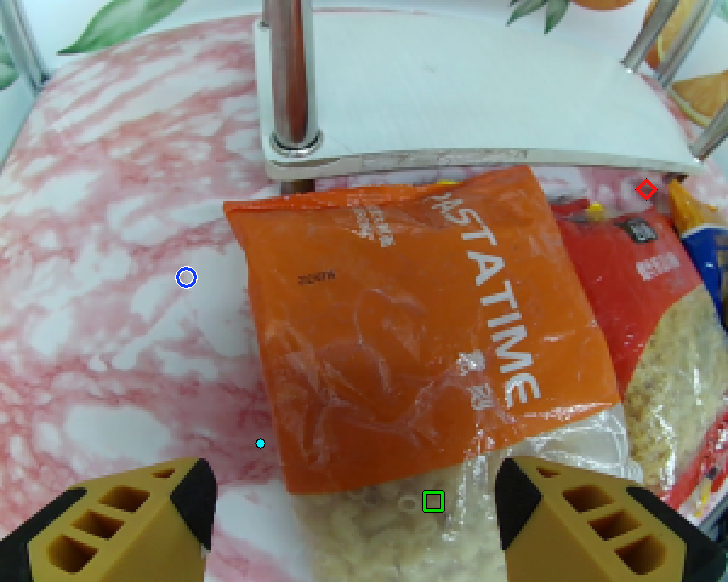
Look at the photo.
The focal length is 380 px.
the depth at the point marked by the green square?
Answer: 14 centimetres
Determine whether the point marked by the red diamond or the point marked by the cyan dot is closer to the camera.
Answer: The point marked by the cyan dot
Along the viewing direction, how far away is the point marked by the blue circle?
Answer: 24 centimetres
